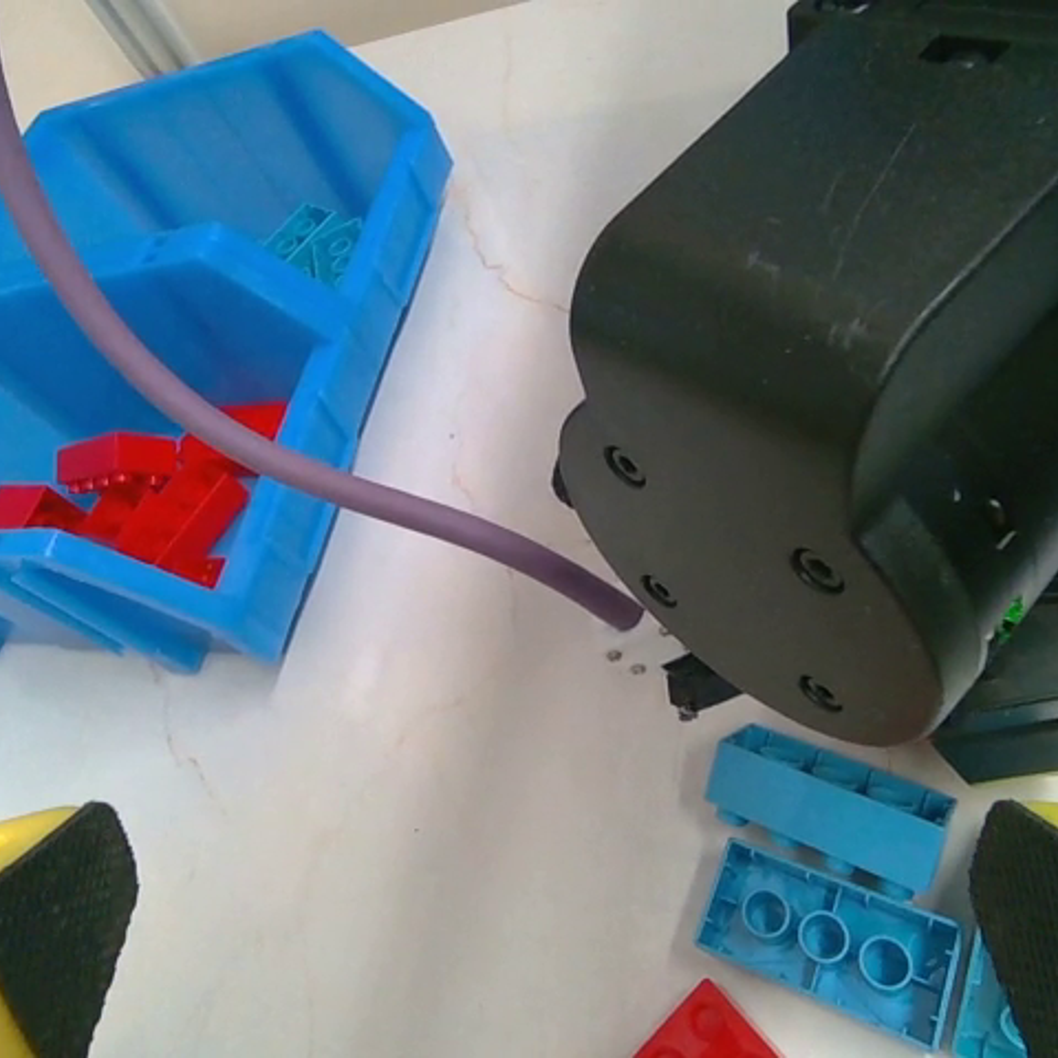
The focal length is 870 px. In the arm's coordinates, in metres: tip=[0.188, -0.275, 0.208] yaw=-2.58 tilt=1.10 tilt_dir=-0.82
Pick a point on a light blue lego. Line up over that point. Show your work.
Light blue lego: at (878, 825)
Spot straight below the gripper: (789, 1023)
Offset right in the picture ≈ 0.035 m
Offset up in the picture ≈ 0.042 m
Picture right, in the arm's axes = (cos(yaw), sin(yaw)) = (cos(-2.58), sin(-2.58)) = (-0.846, -0.533)
Picture up, in the arm's axes = (-sin(yaw), cos(yaw)) = (0.533, -0.846)
Move = offset right * picture right + offset up * picture up = 0.035 * (-0.846, -0.533) + 0.042 * (0.533, -0.846) = (-0.007, -0.054) m
New position = tip + move = (0.188, -0.275) + (-0.007, -0.054) = (0.181, -0.329) m
Distance to move = sqrt((-0.007)^2 + (-0.054)^2) = 0.054 m
Already lined up (within 0.02 m)? 0.054 >= 0.02, so no
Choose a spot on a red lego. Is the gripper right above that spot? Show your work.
Red lego: at (16, 505)
Spot straight below the gripper: (789, 1023)
Offset right in the picture ≈ -0.343 m
Offset up in the picture ≈ 0.241 m
Picture right, in the arm's axes = (cos(yaw), sin(yaw)) = (cos(-2.58), sin(-2.58)) = (-0.846, -0.533)
Picture up, in the arm's axes = (-sin(yaw), cos(yaw)) = (0.533, -0.846)
Move = offset right * picture right + offset up * picture up = -0.343 * (-0.846, -0.533) + 0.241 * (0.533, -0.846) = (0.419, -0.021) m
New position = tip + move = (0.188, -0.275) + (0.419, -0.021) = (0.607, -0.296) m
Distance to move = sqrt(0.419^2 + (-0.021)^2) = 0.420 m
Lined up (within 0.02 m)? 0.420 >= 0.02, so no
